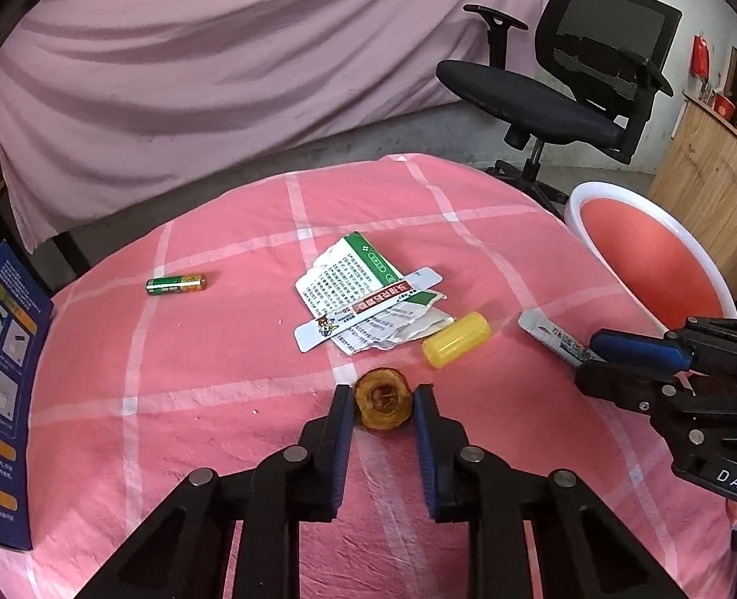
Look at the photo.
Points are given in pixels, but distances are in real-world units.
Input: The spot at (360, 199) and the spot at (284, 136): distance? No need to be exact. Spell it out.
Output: seventy-five centimetres
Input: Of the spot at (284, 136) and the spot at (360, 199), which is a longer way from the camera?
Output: the spot at (284, 136)
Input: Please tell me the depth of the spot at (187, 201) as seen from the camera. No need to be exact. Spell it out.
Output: ninety-one centimetres
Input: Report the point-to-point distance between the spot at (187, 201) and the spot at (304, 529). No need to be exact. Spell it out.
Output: one hundred ten centimetres
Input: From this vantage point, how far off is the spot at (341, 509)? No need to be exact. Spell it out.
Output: nine centimetres
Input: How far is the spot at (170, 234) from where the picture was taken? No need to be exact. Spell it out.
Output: twenty centimetres
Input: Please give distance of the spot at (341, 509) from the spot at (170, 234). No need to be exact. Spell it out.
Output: twenty-one centimetres
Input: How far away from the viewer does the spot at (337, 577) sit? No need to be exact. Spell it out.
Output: seven centimetres
